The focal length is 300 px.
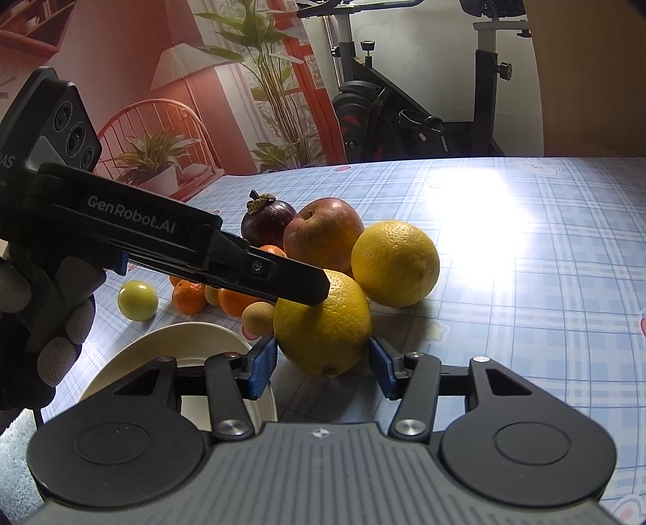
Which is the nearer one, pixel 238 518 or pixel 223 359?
pixel 238 518

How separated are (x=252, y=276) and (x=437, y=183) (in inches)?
11.22

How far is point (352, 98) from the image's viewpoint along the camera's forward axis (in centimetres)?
110.9

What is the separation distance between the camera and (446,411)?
13.3 centimetres

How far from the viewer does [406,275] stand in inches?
6.88

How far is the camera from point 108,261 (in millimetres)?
122

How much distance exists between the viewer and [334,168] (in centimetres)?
48.1

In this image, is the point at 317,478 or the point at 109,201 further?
the point at 109,201

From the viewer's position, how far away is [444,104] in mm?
1097

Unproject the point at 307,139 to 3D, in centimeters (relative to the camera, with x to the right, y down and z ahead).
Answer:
(-5.5, -50.0, 111.5)

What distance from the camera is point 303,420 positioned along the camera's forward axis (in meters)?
0.16

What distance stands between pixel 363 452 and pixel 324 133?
123.8 centimetres

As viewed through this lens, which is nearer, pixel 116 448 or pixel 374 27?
pixel 116 448

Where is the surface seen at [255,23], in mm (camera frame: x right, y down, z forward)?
(-239, -886, 814)

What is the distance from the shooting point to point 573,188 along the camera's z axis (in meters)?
0.24

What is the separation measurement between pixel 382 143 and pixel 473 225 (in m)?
1.03

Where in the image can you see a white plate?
[177, 355]

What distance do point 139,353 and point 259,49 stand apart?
108.2 cm
